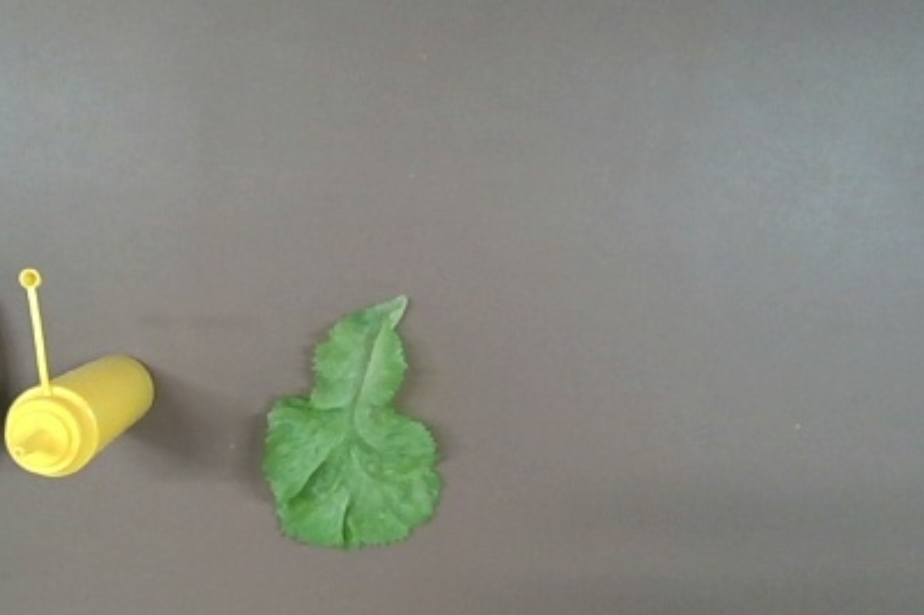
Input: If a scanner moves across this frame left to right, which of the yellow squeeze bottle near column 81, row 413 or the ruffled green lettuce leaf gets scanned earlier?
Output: The yellow squeeze bottle
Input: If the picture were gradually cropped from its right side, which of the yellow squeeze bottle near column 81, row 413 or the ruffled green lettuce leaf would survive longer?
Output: The yellow squeeze bottle
